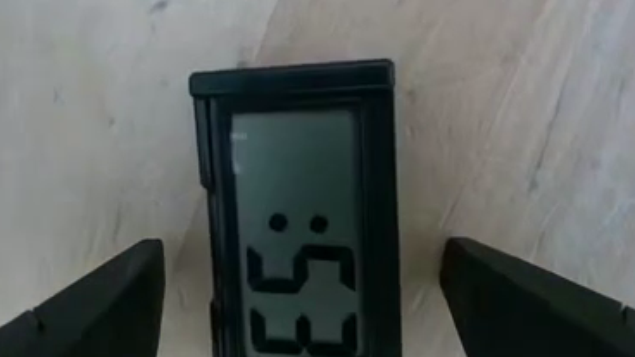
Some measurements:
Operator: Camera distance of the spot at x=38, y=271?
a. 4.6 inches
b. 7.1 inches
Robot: a. 4.6 inches
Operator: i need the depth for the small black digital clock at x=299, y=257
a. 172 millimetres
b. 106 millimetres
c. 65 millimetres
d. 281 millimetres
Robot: b. 106 millimetres
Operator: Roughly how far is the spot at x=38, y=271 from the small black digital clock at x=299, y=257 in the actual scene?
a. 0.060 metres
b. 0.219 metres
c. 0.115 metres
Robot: a. 0.060 metres
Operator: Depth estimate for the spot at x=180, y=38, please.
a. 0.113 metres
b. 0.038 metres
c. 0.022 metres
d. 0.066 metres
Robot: a. 0.113 metres
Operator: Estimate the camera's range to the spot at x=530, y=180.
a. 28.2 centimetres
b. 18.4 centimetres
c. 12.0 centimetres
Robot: c. 12.0 centimetres
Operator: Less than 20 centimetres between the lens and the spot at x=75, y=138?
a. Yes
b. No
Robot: a. Yes
